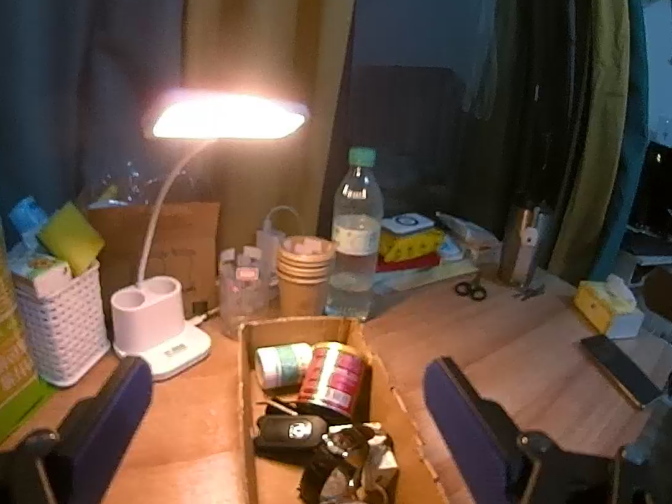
Rotate this picture by 180°. Which side is the black car key at pixel (281, 432) on relative to the desk lamp, right or left?
Left
To make the desk lamp's bounding box enclose the black car key at pixel (281, 432) as well, do you extend it on the left or right side?
Right
If a level laser beam moves upward across the image from its bottom, which of the black car key at pixel (281, 432) or the desk lamp does it cross first?
The black car key
If you spun the picture half a turn, which of the black car key at pixel (281, 432) or the desk lamp would sit lower in the frame?
The desk lamp
